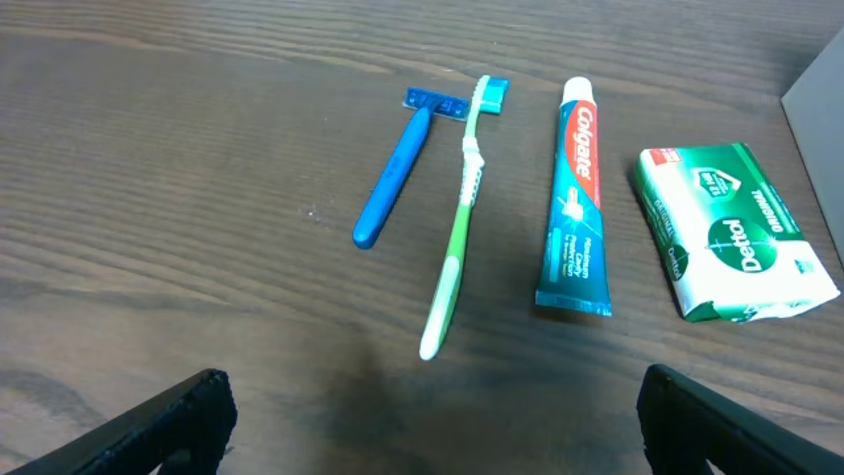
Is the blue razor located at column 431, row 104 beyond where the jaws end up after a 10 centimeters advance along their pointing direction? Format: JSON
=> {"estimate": true}
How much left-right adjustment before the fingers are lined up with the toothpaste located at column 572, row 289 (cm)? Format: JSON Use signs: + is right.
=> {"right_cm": 6.8}
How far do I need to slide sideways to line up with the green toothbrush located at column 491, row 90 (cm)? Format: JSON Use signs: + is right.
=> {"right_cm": 4.2}
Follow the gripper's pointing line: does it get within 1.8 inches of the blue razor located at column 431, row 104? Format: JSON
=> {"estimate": true}
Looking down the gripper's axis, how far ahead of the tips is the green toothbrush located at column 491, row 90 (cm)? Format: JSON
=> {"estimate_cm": 20.9}
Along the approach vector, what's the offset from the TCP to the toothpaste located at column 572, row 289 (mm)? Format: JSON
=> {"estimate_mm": 95}
